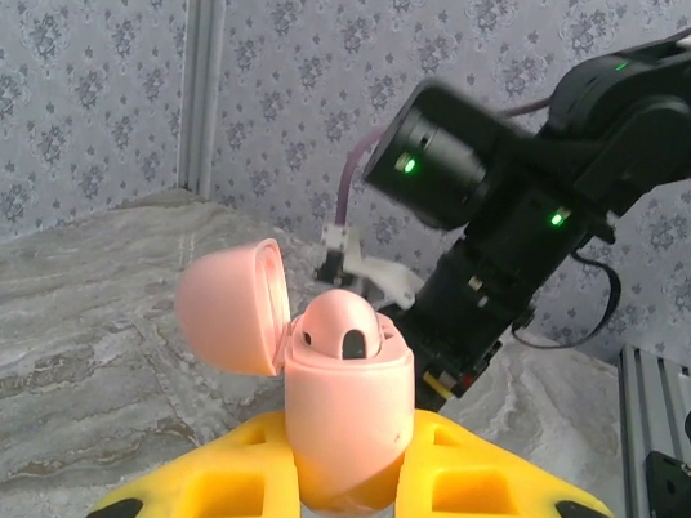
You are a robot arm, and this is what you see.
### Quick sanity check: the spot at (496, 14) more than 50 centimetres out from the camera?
Yes

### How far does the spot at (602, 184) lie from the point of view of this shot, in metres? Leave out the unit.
0.237

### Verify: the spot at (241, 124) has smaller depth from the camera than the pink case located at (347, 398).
No

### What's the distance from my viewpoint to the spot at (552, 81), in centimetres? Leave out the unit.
60.6

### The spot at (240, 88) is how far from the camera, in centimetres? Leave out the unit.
79.8

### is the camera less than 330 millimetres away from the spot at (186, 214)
No

